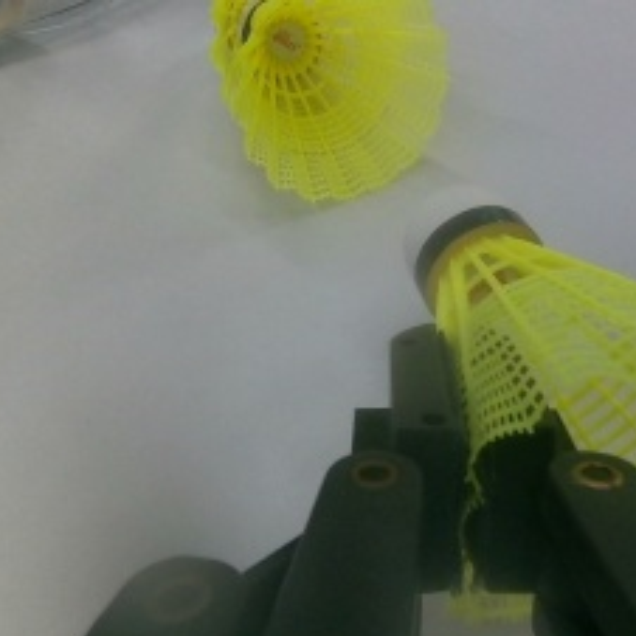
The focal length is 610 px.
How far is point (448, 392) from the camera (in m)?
0.09
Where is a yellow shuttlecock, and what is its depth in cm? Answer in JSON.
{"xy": [330, 63], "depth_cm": 20.7}
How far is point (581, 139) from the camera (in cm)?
20.5
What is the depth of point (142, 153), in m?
0.21
